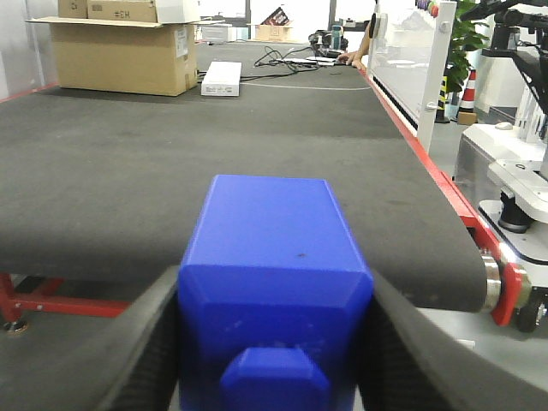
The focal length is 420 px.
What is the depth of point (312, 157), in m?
0.994
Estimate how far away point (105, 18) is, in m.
1.500
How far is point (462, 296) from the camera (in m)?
0.609
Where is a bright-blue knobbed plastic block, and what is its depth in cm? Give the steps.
Position in the image: (275, 274)
Endpoints: (179, 293), (371, 293)
Apparent span = 371 - 179 = 192 px
Real span ≈ 4.5 cm
Distance from the camera = focal length · real span / apparent span = 420 · 4.5 / 192 = 9.8 cm
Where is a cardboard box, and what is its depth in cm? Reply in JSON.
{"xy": [101, 55], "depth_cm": 151.6}
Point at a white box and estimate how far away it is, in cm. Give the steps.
Position in the image: (221, 80)
Endpoints: (204, 78), (239, 79)
Apparent span = √((239 - 204)² + (79 - 78)²) = 35 px
Real span ≈ 13.7 cm
Distance from the camera = focal length · real span / apparent span = 420 · 13.7 / 35 = 164.4 cm
